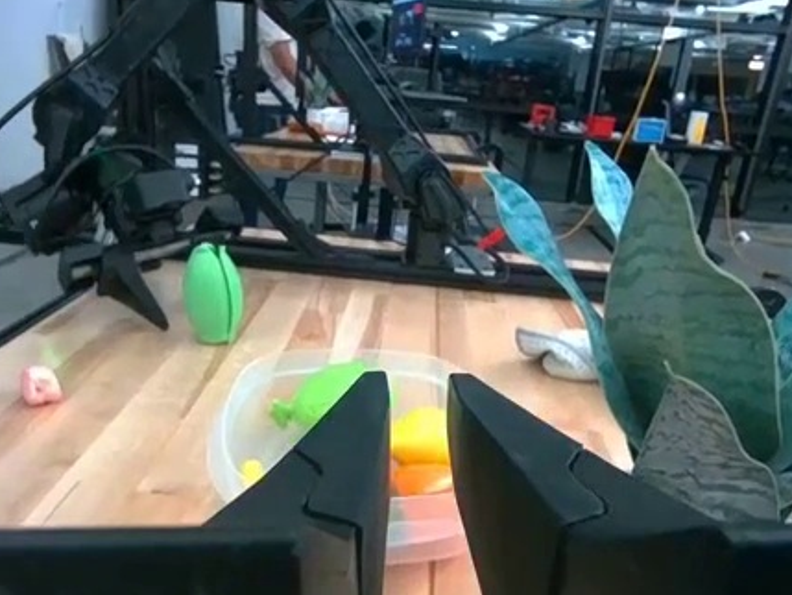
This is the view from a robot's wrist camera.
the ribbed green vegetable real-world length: 8.9 cm
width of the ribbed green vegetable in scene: 5.0 cm
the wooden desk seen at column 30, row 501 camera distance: 34.2 cm
